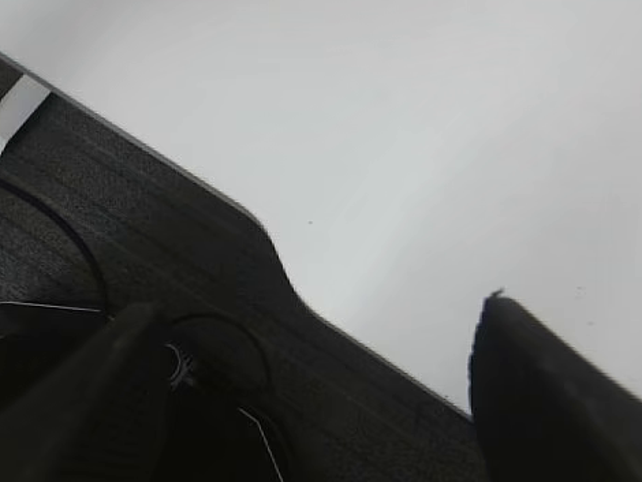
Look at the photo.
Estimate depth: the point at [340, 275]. Roughly 0.310 m.
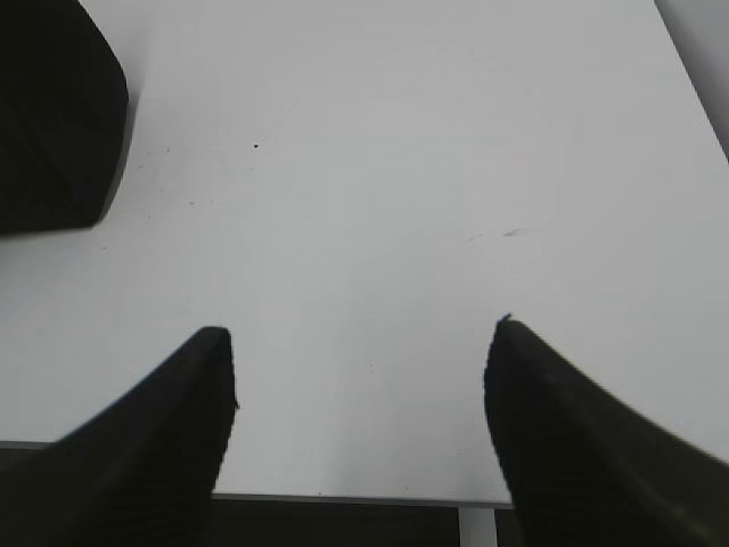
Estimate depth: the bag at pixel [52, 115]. Roughly 0.371 m.
